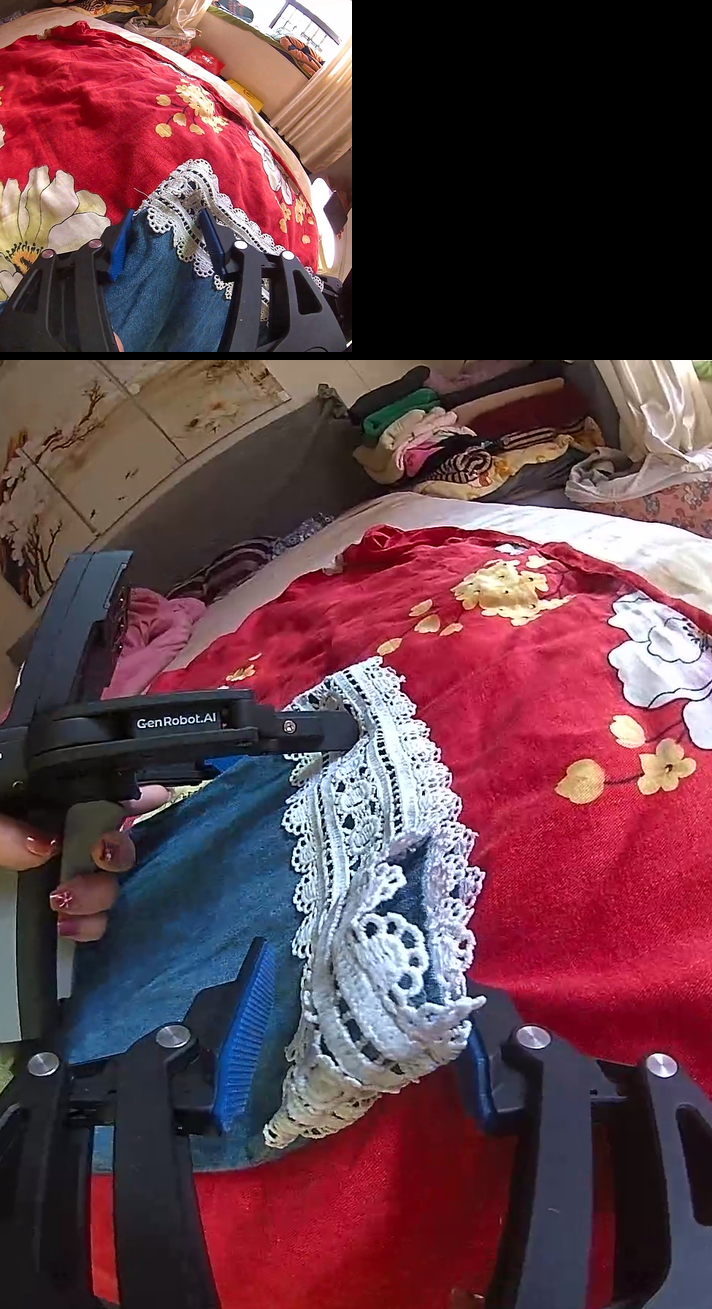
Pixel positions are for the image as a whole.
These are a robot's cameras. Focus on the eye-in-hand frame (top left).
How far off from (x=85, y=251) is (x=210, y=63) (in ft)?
4.836

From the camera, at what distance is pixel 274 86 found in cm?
104.0

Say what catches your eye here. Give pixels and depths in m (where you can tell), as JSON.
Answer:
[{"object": "white lace hem", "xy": [189, 189]}, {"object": "curtain", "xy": [330, 108]}, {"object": "red flowered bedspread", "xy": [72, 108], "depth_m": 0.138}]

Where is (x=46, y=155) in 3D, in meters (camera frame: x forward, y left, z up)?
(0.112, 0.112, 0.017)

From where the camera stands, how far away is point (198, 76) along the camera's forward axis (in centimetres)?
27.2

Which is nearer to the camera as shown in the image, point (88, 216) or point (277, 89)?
point (88, 216)

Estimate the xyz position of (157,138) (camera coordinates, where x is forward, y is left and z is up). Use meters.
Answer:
(0.144, 0.016, 0.033)

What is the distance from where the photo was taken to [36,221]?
8.6 centimetres

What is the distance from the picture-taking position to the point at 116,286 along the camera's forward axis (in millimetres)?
74

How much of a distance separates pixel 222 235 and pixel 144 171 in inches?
3.01

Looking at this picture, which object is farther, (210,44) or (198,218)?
(210,44)

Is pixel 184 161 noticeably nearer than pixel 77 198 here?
No

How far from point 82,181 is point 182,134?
100 millimetres

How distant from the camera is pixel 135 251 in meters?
0.086

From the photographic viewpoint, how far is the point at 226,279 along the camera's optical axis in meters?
0.064

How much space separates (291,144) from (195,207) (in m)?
1.462

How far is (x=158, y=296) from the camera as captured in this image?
0.266ft

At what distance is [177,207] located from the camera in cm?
9.8
